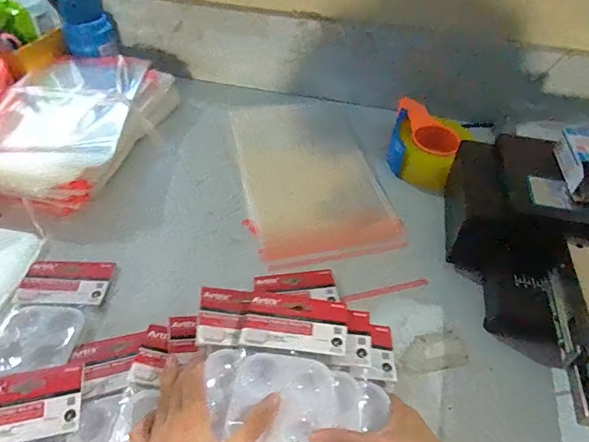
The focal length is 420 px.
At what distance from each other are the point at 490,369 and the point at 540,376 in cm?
5.5

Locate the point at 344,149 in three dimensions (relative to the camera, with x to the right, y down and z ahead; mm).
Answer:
(87, -124, 727)

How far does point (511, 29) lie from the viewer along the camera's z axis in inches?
28.23

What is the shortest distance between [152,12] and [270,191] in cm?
42.9

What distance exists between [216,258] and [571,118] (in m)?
0.621

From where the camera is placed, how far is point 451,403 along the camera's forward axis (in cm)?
44.0

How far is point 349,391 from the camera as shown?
379 millimetres

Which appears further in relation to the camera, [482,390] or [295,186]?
[295,186]

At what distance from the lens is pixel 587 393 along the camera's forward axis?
377 millimetres

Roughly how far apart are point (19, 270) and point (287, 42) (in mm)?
569

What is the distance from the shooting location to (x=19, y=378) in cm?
42.5

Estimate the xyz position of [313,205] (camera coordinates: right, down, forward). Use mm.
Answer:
(29, -23, 631)

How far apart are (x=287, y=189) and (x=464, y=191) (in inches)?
10.03

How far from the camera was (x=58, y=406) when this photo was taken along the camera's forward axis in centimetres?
40.8

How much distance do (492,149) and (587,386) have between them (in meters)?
0.313

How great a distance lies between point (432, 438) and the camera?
0.338 m

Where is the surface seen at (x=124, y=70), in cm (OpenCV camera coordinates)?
(-31.6, -28.1, 79.5)

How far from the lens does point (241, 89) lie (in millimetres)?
873

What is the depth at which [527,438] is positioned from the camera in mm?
414

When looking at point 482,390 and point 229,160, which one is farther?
point 229,160

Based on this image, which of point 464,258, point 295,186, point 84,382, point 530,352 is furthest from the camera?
point 295,186

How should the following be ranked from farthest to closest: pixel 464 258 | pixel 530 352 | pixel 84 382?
pixel 464 258 > pixel 530 352 > pixel 84 382
